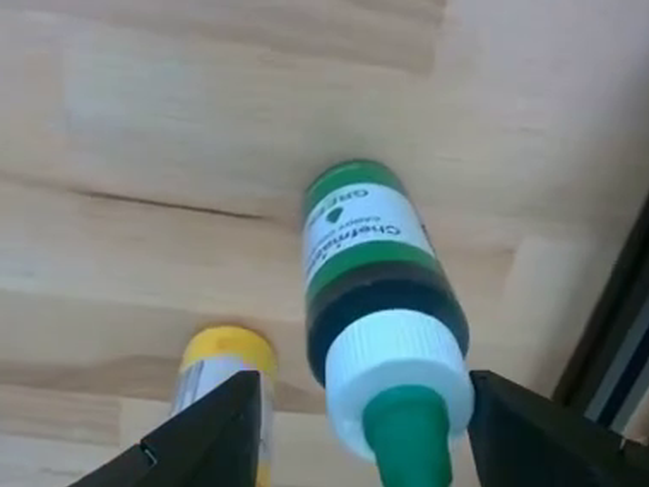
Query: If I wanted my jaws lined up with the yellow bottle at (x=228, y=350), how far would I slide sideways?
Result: 4.2 cm to the left
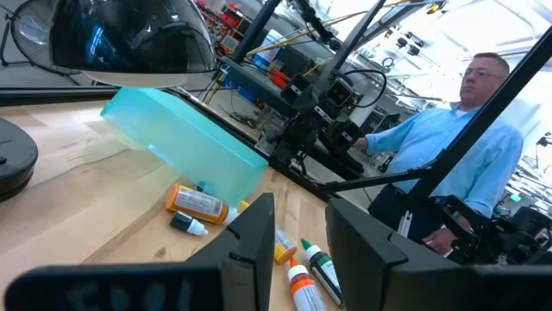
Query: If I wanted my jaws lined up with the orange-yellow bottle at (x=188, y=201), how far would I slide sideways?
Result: 11.5 cm to the left
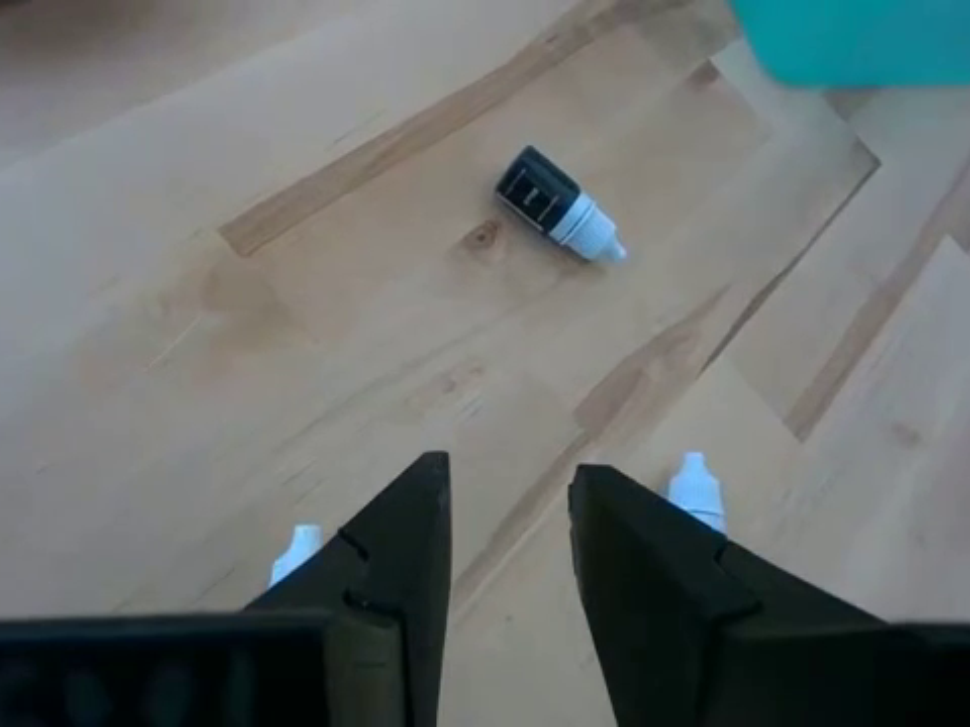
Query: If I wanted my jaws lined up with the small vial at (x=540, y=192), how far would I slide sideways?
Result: 1.6 cm to the right
